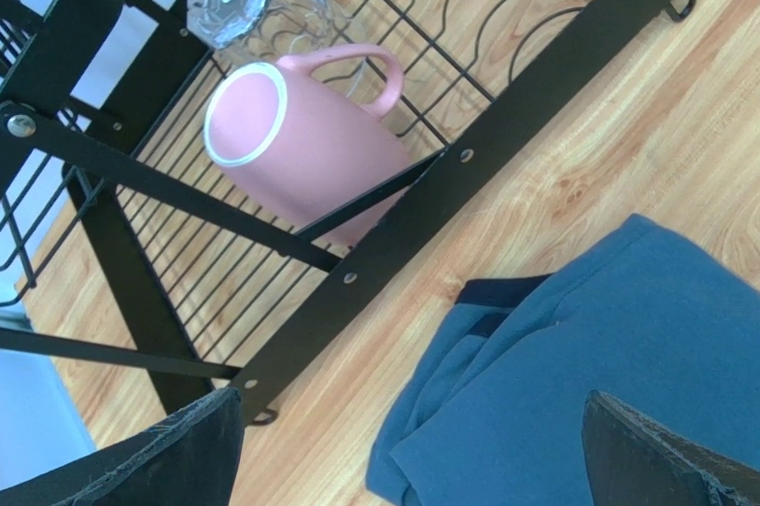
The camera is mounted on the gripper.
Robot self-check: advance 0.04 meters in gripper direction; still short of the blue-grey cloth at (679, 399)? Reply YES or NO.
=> YES
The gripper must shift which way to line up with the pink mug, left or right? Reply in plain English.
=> That's left.
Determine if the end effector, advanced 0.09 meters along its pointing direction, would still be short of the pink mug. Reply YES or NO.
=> YES
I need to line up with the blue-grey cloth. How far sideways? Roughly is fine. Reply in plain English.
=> That's 0.12 meters to the right.
